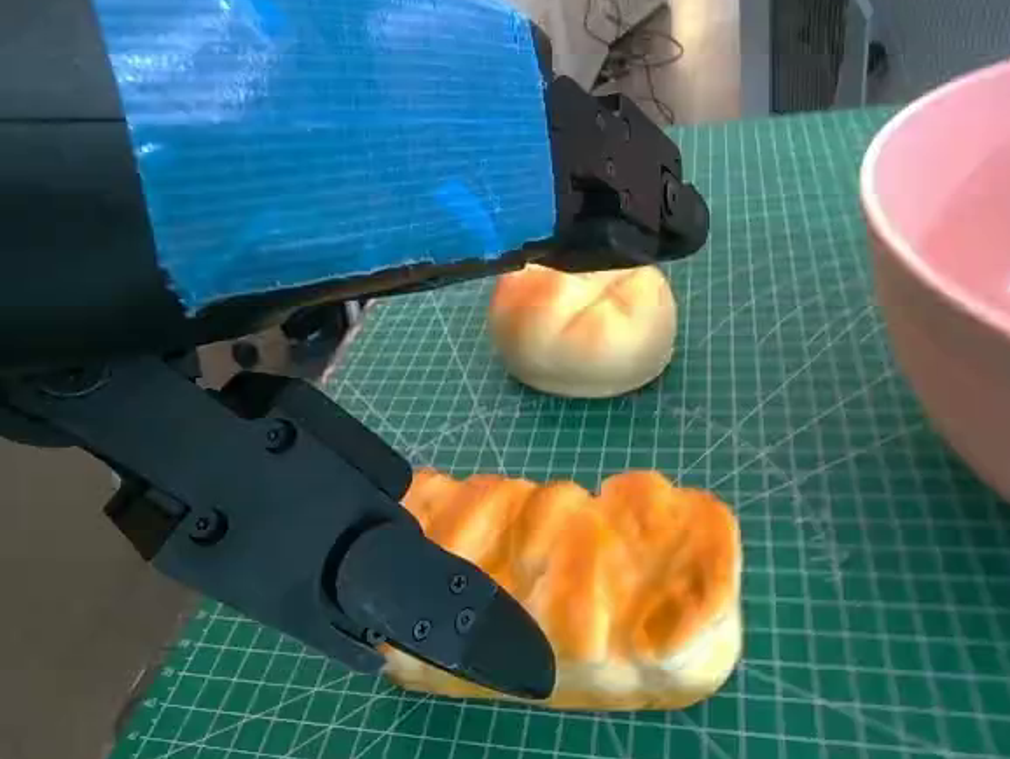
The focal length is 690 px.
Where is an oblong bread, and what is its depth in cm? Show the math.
Position in the image: (588, 579)
Edges: (572, 708), (573, 483)
Span in pixels = sqrt((573 - 572)**2 + (708 - 483)**2) = 225 px
Real span ~ 5.5 cm
Depth = focal length * real span / span in pixels = 690 * 5.5 / 225 = 16.9 cm
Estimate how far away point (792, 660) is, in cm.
18.5
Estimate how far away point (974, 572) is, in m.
0.195
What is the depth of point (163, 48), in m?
0.054
